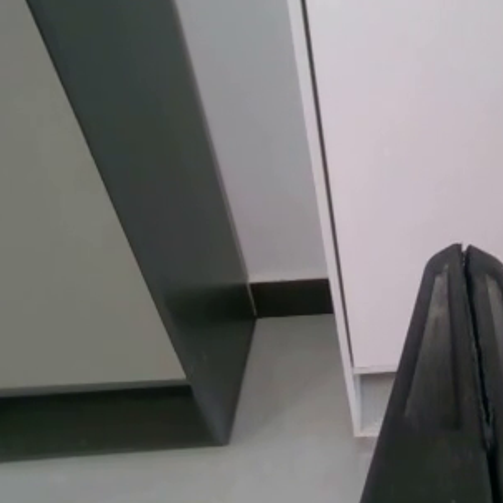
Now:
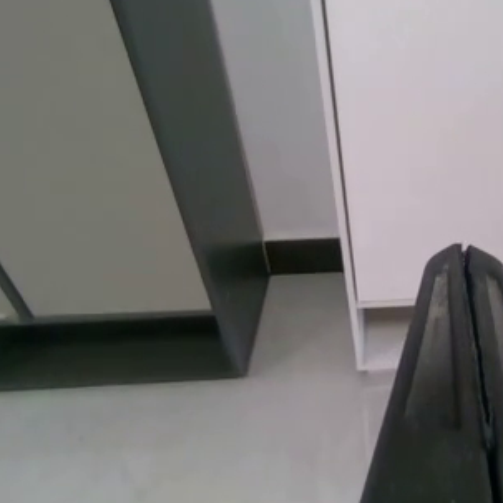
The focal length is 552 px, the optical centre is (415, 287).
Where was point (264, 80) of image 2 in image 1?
[244, 110]
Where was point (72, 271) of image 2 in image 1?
[18, 341]
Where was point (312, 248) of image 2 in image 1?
[301, 289]
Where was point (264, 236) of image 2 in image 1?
[249, 277]
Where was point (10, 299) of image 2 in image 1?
out of view
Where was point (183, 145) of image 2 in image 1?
[144, 198]
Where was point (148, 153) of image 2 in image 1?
[99, 213]
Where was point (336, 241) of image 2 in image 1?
[325, 282]
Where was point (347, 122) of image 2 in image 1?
[338, 174]
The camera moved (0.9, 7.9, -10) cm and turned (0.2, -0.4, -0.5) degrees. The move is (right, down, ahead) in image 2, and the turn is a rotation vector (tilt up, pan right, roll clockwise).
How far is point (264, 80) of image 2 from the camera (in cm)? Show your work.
Match in image 1: (244, 110)
Lens distortion: small
Corrected for the turn = (244, 110) rotated by (-0.2, 0.4, 0.5) degrees = (250, 111)
Disparity in y = 111 − 80 = 31 px
Pixels from centre = 111 − 287 = -176 px
Depth = (focal length × move down − pixels from centre × move ahead) / disparity = (552 × 7.9 − (-176) × (-10)) / 31 = (4360.8 − 1760) / 31 = 2600.8 / 31 = 83.9 cm
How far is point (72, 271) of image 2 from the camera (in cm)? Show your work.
Match in image 1: (18, 341)
Lens distortion: small
Corrected for the turn = (18, 341) rotated by (-0.2, 0.4, 0.5) degrees = (23, 339)
Disparity in y = 339 − 271 = 68 px
Pixels from centre = 339 − 287 = 52 px
Depth = (focal length × move down − pixels from centre × move ahead) / disparity = (552 × 7.9 − 52 × (-10)) / 68 = (4360.8 − (-520)) / 68 = 4880.8 / 68 = 71.8 cm
